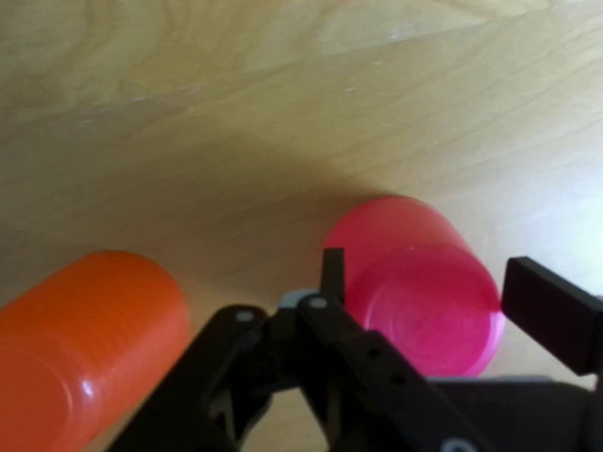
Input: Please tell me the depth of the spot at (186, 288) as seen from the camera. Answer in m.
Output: 0.247m.
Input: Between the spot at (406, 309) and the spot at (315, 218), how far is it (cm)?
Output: 9.6cm.
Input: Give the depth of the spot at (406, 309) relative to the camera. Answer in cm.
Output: 15.3cm.
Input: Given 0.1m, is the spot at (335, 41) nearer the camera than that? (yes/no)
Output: No.
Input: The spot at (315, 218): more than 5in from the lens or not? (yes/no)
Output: Yes.
